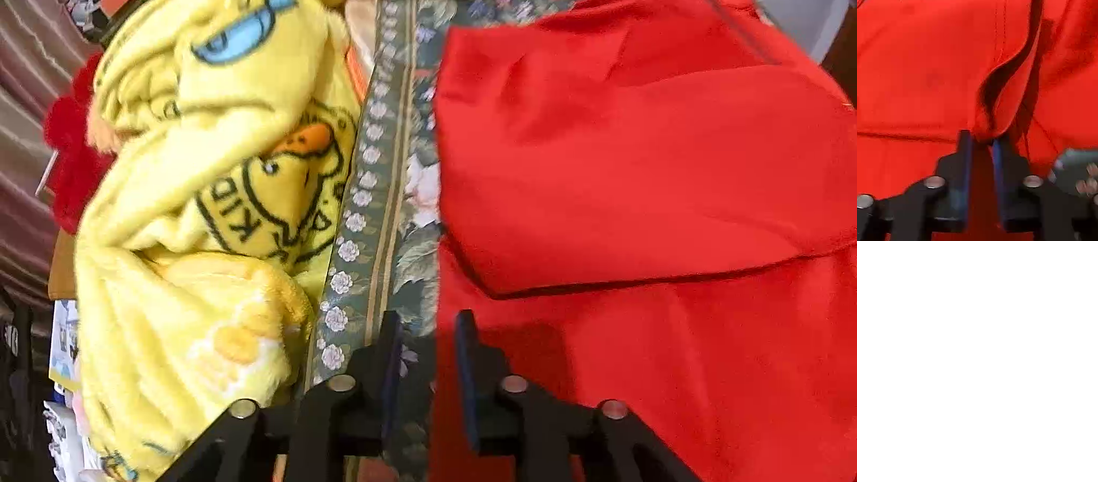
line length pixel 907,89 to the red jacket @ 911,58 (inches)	0.8
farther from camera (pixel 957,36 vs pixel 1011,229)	pixel 957,36
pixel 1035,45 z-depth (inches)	4.8
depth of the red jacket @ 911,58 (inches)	5.7
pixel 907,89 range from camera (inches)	5.7
